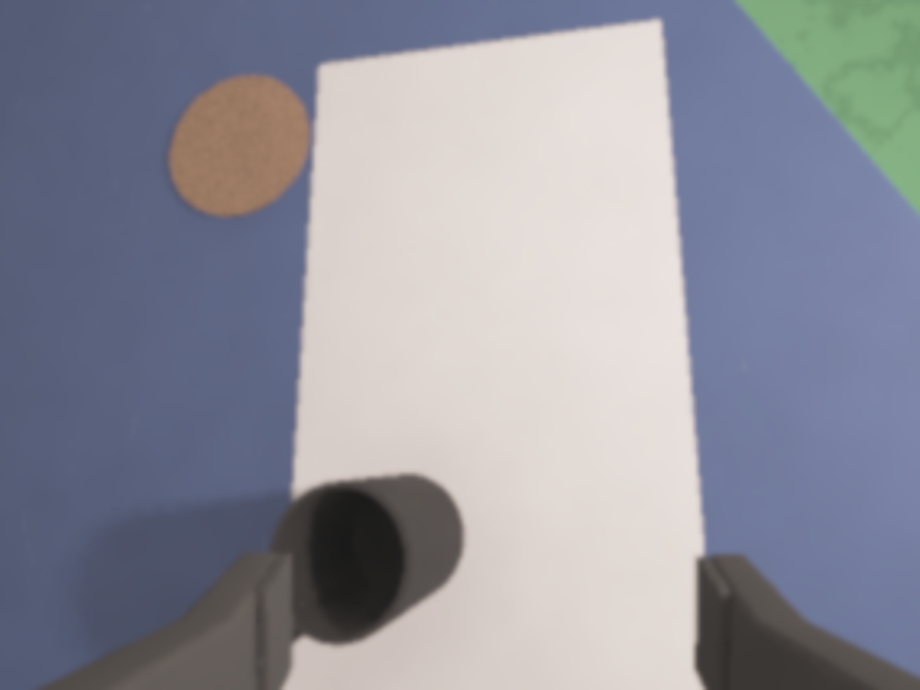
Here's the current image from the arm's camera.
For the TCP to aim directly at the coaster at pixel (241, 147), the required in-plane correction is 0.17 m to the left and 0.14 m up.
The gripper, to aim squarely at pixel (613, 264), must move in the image up.
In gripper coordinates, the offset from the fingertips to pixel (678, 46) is 0.11 m to the right, 0.19 m up and 0.30 m forward.
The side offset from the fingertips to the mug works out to 0.07 m to the left.
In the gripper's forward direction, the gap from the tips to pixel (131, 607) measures 0.27 m.
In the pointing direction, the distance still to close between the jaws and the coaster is 0.34 m.
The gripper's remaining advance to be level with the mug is 0.25 m.
